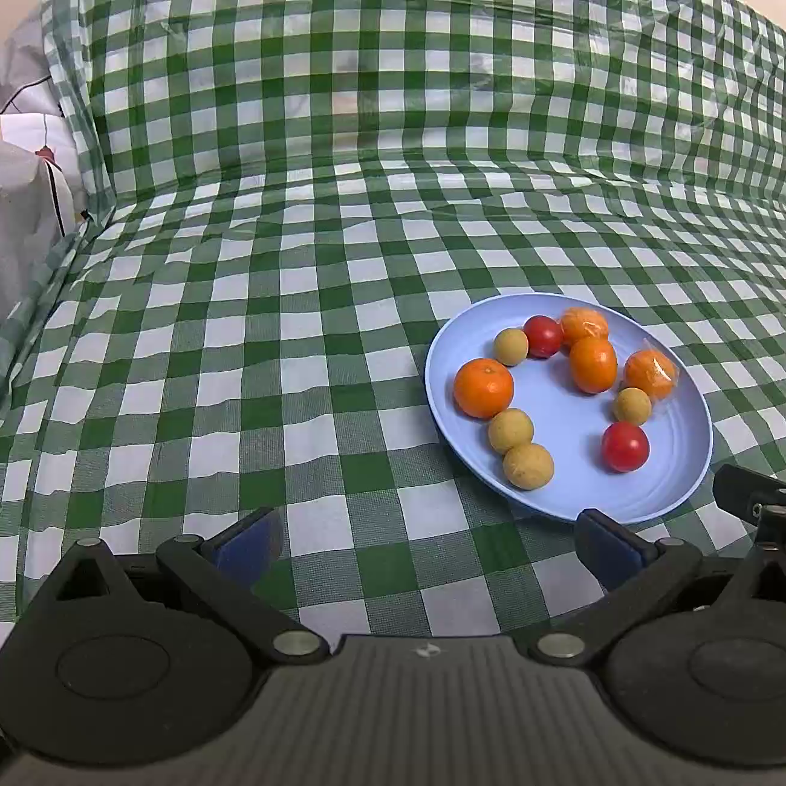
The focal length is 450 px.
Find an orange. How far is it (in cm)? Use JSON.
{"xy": [482, 383], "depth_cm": 27.1}
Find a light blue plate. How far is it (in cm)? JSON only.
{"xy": [569, 418], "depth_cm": 29.2}
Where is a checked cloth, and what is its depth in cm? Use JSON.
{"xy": [308, 181], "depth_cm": 48.9}
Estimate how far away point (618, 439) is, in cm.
25.7
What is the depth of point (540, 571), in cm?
22.0
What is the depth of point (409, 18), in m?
0.417
